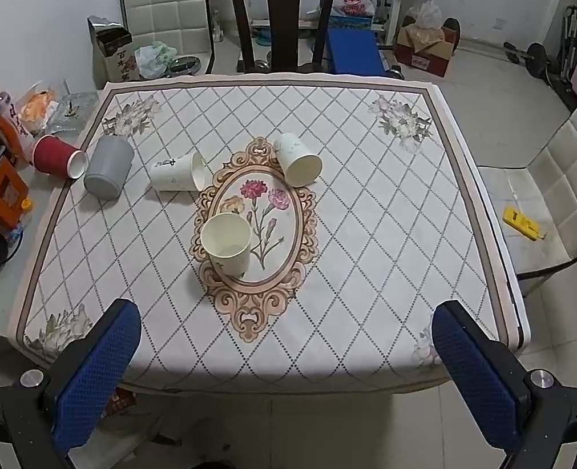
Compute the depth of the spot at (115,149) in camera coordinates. That's 60.4 cm.
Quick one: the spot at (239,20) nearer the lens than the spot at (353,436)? No.
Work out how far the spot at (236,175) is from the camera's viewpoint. I'd say 66.2 cm.
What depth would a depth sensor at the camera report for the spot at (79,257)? I'd say 56.2 cm.
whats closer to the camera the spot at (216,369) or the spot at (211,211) The spot at (216,369), it seems.
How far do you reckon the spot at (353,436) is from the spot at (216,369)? Approximately 78.6 cm.
